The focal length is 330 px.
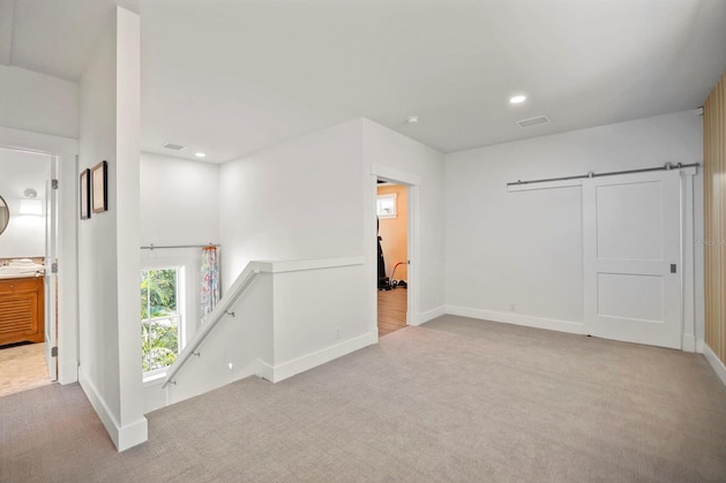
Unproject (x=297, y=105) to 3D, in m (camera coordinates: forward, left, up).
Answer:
(3.62, 0.71, 1.47)

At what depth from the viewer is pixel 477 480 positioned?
1745mm

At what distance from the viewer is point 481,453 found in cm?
196

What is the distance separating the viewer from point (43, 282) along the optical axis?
4.66 meters

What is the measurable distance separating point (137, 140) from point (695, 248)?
5390mm

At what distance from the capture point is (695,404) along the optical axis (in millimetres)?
2511

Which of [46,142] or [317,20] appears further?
[46,142]

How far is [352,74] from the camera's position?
9.60ft

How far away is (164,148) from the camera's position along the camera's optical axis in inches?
204

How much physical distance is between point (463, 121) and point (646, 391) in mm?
3218

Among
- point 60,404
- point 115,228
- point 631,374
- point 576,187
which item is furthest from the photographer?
point 576,187

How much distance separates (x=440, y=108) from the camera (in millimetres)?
3687

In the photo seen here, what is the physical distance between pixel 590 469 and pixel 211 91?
4094 millimetres

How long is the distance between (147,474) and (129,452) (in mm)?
293

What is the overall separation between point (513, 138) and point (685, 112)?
70.9 inches

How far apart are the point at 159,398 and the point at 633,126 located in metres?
6.91

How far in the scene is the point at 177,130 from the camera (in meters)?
4.40

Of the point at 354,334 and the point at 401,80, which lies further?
the point at 354,334

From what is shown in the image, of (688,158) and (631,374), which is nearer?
(631,374)

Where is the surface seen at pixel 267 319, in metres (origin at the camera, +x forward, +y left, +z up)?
(3.06, 0.87, -0.72)

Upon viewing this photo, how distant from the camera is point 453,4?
2.06m

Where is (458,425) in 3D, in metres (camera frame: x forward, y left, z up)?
(2.25, -0.65, -1.25)

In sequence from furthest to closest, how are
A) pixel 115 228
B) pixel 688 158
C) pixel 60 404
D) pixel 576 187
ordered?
pixel 576 187 > pixel 688 158 > pixel 60 404 > pixel 115 228
